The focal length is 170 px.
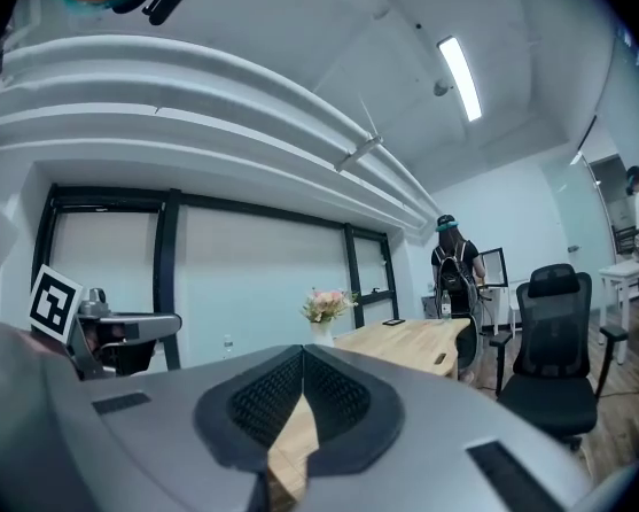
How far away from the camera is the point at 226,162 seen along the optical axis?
91.5cm

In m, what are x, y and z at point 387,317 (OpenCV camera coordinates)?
(0.971, 0.865, 2.313)

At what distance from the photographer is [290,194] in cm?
124.7

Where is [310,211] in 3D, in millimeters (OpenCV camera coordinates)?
(-83, -413, 1582)

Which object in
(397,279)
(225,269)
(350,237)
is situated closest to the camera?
(225,269)

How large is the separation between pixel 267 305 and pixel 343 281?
90.2 cm

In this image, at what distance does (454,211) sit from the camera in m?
2.646

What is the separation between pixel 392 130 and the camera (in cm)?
231.1

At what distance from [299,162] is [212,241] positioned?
87.8 centimetres

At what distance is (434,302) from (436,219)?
1.483 meters

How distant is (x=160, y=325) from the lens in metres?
0.154

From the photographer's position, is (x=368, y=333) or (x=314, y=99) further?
(x=368, y=333)

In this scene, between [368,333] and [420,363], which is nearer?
[420,363]

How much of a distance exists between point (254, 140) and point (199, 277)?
0.969 meters

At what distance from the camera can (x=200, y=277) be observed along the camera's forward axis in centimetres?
99.1

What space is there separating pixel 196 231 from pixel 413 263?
270.5 cm

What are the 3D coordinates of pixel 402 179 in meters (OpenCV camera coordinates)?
(0.825, -0.754, 1.571)

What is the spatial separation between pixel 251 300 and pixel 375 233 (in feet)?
6.148

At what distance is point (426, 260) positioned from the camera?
3.022m

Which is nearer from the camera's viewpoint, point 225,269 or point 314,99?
point 314,99

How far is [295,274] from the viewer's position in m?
1.488

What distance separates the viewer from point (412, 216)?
102.64 inches

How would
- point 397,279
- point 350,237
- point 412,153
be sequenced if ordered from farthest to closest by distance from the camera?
point 412,153 > point 397,279 > point 350,237
